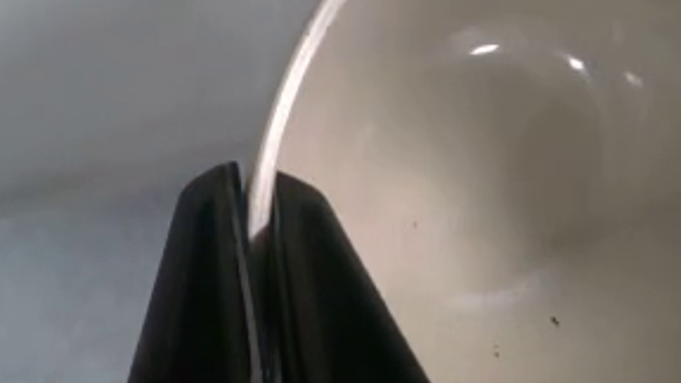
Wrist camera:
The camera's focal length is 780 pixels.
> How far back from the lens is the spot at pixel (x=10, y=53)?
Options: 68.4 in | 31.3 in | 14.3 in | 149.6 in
14.3 in
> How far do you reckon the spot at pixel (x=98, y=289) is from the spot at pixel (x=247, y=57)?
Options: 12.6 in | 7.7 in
12.6 in
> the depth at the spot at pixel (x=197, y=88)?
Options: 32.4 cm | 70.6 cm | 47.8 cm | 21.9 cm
47.8 cm
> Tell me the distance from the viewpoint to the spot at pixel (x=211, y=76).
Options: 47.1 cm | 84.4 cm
47.1 cm
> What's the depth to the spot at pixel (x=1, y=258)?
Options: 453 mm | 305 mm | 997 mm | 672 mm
672 mm
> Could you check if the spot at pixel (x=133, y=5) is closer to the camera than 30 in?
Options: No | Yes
Yes
